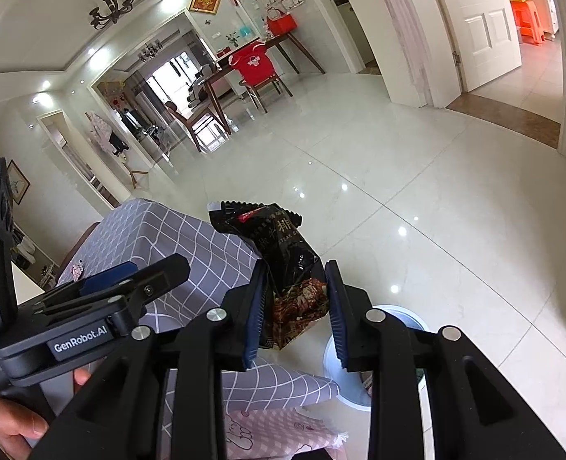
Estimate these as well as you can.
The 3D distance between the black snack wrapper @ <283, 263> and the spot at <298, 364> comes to 0.811 m.
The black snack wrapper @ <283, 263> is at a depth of 0.114 m.
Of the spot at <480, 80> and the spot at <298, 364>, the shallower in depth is the spot at <298, 364>.
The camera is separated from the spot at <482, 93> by 1.049 m.
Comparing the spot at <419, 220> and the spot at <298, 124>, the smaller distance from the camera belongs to the spot at <419, 220>.
